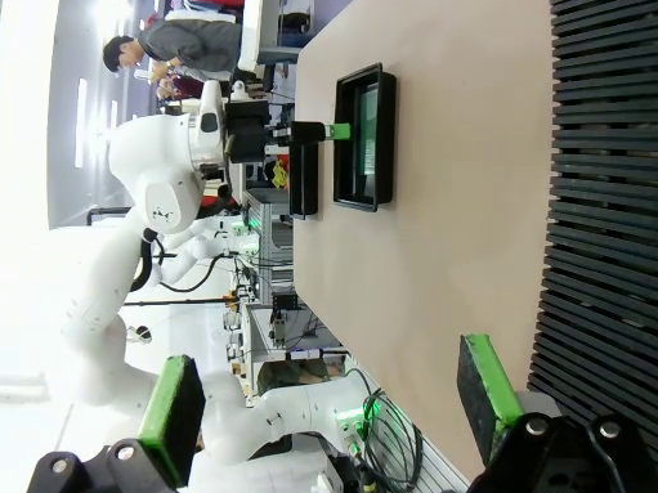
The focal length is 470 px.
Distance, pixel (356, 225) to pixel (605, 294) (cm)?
49.9 centimetres.
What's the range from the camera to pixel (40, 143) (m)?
3.740 metres.
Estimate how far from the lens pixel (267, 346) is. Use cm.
326.6 centimetres.
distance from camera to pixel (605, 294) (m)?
0.245 metres.
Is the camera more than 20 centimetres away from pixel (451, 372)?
Yes.
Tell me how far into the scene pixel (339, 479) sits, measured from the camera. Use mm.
1176 millimetres.
